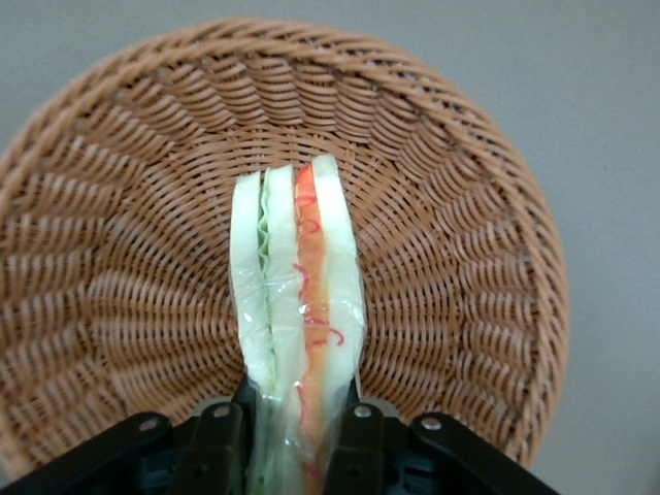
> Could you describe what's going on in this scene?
A black gripper is holding a sandwich in clear wrapping, with white bread and layers of green and orange-red filling. Behind it is a round, woven brown basket resting on a plain grey surface.
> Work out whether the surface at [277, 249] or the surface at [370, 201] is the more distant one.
The surface at [370, 201].
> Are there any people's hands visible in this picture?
No, there are no hands in view.
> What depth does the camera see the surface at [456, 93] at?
Approximately 17.6 centimetres.
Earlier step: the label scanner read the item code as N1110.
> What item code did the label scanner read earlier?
N1110
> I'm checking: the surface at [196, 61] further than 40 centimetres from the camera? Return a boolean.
False
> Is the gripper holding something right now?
Yes, it is.
